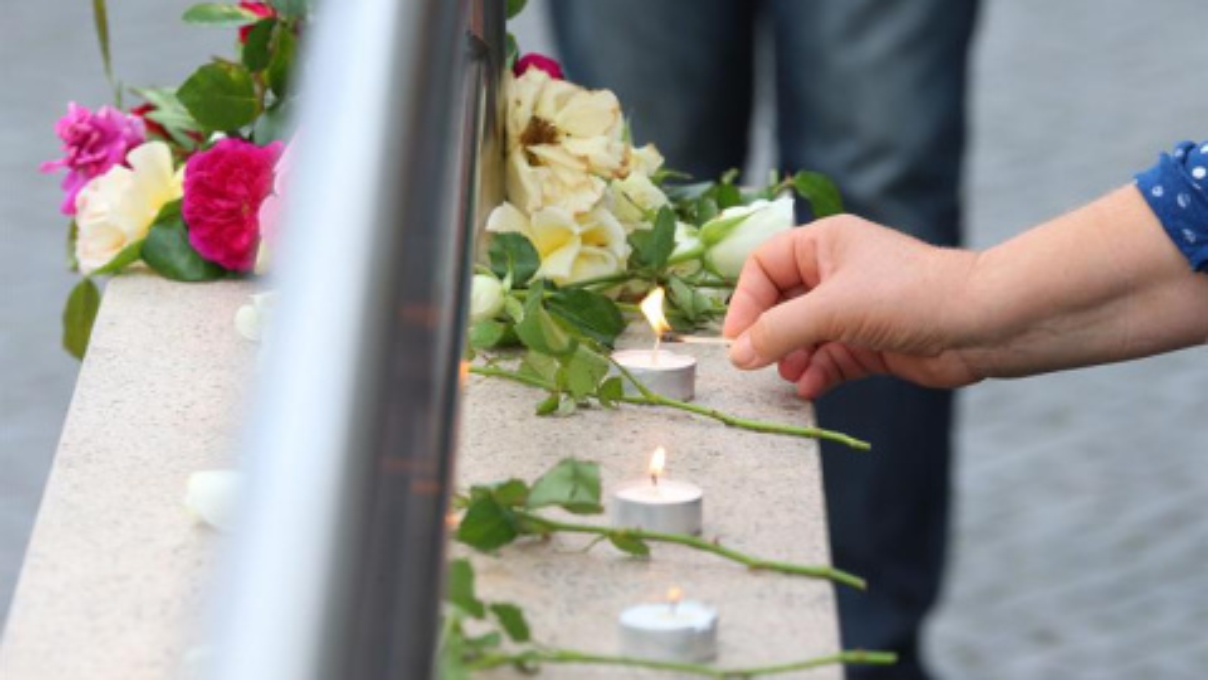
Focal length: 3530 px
the metal candle cup at column 670, row 630 range from camera:
132 centimetres
the pink carnation at column 227, row 200 range from camera:
185 centimetres
the lit tealight candle at column 658, row 358 range from camera:
166 centimetres
the flower stem at column 683, row 404 range from camera:
162 centimetres
point column 129, row 195 range from camera:
188 centimetres
point column 768, row 462 range from camera:
156 centimetres
camera range to point column 290, row 348:
103 centimetres
depth of point column 580, row 164:
178 centimetres
